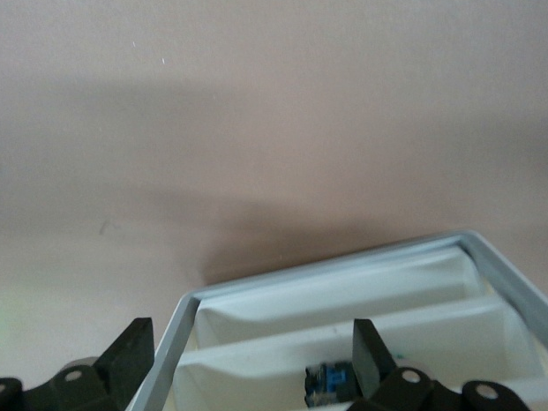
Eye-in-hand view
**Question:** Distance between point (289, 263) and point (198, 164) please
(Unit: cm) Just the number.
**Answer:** 12.8

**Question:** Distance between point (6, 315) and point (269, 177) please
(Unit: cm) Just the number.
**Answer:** 36.8

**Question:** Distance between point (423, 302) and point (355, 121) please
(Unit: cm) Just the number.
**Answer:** 17.7

